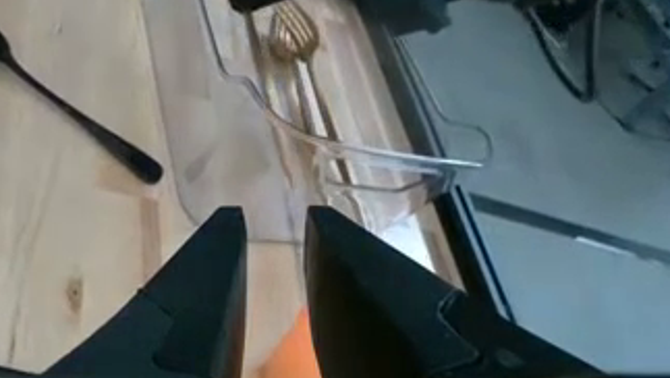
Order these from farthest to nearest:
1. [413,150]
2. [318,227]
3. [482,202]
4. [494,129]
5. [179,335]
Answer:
[494,129]
[482,202]
[413,150]
[318,227]
[179,335]

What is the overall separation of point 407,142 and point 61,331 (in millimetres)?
341

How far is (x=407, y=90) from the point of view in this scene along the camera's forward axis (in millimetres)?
597

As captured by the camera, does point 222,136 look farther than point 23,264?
Yes

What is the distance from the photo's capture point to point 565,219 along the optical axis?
7.930 ft

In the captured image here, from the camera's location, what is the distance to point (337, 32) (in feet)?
2.036

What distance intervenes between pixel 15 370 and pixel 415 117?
15.18 inches

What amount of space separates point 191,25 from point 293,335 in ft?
0.893

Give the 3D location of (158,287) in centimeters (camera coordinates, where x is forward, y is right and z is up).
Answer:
(7.5, -2.0, -1.1)

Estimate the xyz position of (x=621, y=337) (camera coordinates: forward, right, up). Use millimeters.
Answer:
(2167, 819, -424)

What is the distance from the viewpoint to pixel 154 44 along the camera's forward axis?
1.533ft

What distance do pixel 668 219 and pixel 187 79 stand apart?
2.755 meters

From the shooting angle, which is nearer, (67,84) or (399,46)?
(67,84)

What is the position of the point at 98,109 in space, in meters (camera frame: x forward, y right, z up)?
(0.401, -0.147, 0.049)

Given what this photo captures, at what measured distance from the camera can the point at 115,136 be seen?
1.283 ft

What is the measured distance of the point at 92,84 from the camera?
0.410 metres

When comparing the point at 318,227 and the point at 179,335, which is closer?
the point at 179,335

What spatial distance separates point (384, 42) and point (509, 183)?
181.2cm

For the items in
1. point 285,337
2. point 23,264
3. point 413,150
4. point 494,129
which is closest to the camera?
point 23,264

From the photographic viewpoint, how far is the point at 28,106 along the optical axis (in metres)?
0.370

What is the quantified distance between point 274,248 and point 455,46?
2510 mm

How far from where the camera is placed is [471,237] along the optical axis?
51.2 centimetres

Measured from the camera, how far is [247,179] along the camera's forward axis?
44.0 centimetres
